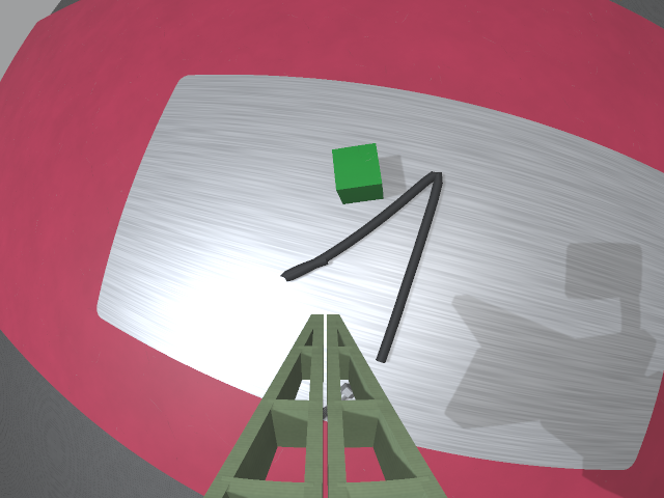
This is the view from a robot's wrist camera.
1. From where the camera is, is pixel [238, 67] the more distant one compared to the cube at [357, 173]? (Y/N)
Y
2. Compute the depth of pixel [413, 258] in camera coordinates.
0.208 m
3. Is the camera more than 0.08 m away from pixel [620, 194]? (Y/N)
Y
